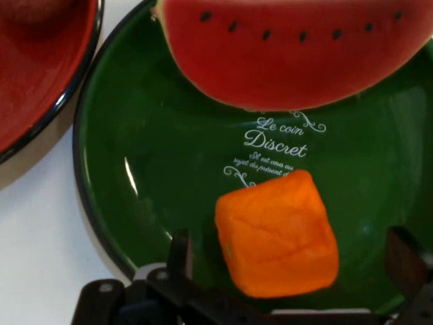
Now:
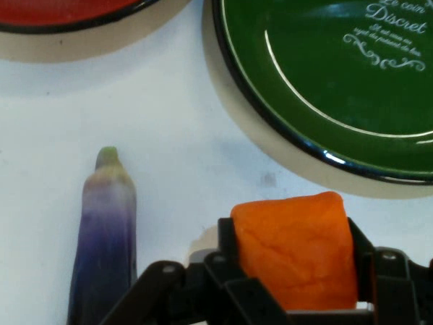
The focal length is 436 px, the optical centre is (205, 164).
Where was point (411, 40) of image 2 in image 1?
[292, 165]
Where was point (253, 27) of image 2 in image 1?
[126, 168]
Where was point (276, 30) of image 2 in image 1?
[152, 167]
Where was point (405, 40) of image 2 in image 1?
[286, 167]
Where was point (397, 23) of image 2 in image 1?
[276, 149]
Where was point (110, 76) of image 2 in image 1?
out of view
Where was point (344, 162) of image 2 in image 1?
hidden
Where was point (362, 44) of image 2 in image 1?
[243, 175]
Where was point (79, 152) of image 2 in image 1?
out of view
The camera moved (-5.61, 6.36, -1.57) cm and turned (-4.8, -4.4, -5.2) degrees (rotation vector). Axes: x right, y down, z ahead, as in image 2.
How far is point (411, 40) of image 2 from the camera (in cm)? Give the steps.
Same point in image 1: (292, 165)
Lens distortion: small
Without the rotation = (292, 165) rotated by (4.8, 4.4, 5.2) degrees = (329, 138)
Disparity in y = 138 - 40 = 98 px
Pixels from centre = 138 - 164 = -26 px
Depth = (focal length · move down - pixels from centre · move ahead) / disparity = (436 · 6.36 - (-26) · (-1.57)) / 98 = (2772.96 - 40.82) / 98 = 2732.14 / 98 = 27.9 cm
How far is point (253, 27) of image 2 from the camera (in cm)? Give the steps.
Same point in image 1: (126, 168)
Lens distortion: small
Without the rotation = (126, 168) rotated by (4.8, 4.4, 5.2) degrees = (162, 126)
Disparity in y = 126 - 27 = 99 px
Pixels from centre = 126 - 164 = -38 px
Depth = (focal length · move down - pixels from centre · move ahead) / disparity = (436 · 6.36 - (-38) · (-1.57)) / 99 = (2772.96 - 59.66) / 99 = 2713.3 / 99 = 27.4 cm
